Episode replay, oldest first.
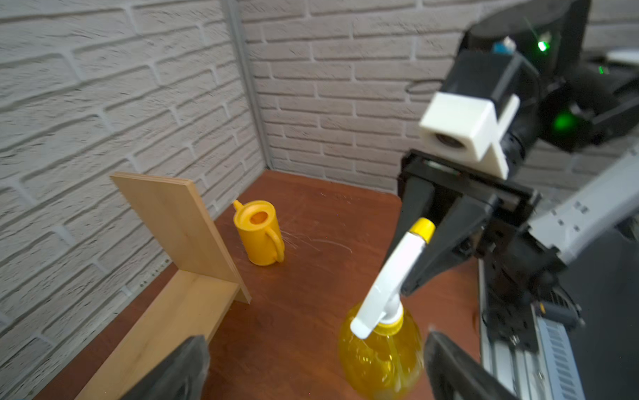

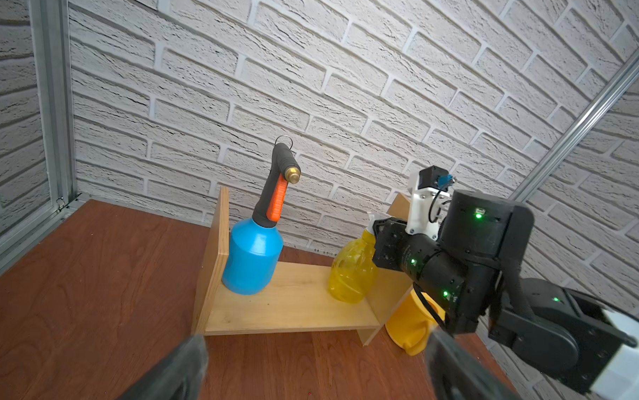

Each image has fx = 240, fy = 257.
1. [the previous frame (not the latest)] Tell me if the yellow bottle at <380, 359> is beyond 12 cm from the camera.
yep
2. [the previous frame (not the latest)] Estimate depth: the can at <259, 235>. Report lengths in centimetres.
51.7 cm
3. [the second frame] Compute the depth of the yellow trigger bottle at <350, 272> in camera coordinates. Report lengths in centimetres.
43.5 cm
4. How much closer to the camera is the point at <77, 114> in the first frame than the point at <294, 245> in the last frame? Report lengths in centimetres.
30.6 cm
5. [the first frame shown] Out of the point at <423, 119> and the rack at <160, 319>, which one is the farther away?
the rack at <160, 319>
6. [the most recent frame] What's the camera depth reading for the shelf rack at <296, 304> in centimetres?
43.9 cm
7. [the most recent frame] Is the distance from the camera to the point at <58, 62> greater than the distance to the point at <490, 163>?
nope
